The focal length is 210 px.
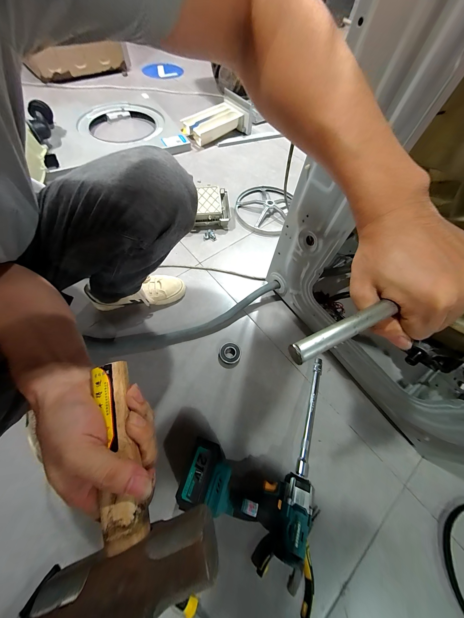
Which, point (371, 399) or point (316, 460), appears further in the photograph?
point (371, 399)

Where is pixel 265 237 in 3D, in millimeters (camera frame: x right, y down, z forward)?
(128, -276, 795)

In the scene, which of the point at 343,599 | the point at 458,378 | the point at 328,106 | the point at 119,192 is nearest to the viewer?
the point at 328,106

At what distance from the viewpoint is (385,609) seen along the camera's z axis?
0.373 meters

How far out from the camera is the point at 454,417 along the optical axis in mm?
340

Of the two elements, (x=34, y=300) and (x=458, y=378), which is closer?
(x=34, y=300)

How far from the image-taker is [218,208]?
2.454 feet

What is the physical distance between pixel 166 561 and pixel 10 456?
1.866 ft

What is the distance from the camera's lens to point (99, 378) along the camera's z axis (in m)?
0.182

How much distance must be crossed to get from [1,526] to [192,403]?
15.77 inches

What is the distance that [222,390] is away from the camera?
53.5cm

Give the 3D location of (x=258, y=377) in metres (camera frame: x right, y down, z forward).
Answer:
(0.071, 0.183, 0.556)

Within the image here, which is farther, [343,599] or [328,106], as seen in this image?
[343,599]

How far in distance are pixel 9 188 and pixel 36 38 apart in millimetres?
132

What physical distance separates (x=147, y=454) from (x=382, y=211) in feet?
0.900

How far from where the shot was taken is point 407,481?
0.471 m

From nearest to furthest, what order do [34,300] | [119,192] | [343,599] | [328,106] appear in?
[328,106], [34,300], [119,192], [343,599]

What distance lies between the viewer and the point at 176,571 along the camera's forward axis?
128mm

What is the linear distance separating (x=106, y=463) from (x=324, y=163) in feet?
0.983

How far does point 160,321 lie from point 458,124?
65.8 centimetres

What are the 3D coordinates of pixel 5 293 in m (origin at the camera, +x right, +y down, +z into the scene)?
(-0.268, -0.019, 0.245)

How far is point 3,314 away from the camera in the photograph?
0.767ft

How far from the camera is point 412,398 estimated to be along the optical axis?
1.281 feet
